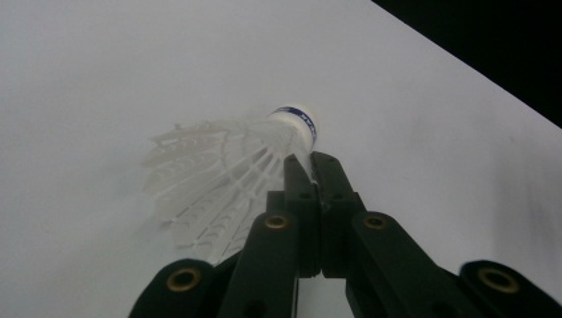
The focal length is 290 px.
Input: How long would a straight line from the surface at <64, 171> to the surface at <459, 70> be, in cm? Answer in JSON.
Output: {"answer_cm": 33.1}
Input: How far away does the surface at <182, 207> sit from the point where this was shot, in cm? Answer in JSON.
Output: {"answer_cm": 9.8}
Input: Which has the lower depth value, the surface at <51, 96> or the surface at <459, 70>? Answer in JSON.
Output: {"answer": "surface at <51, 96>"}
Input: is the camera less than 7.1 centimeters away from the surface at <64, 171>
Answer in JSON.
Output: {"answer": false}
Input: Determine the distance from the surface at <182, 207> to the surface at <138, 47>. [cm] Answer in JSON.
Output: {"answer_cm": 11.4}
Input: How far is the surface at <282, 157> located from the surface at <51, 96>, in cm? Answer in JSON.
Output: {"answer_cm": 10.8}
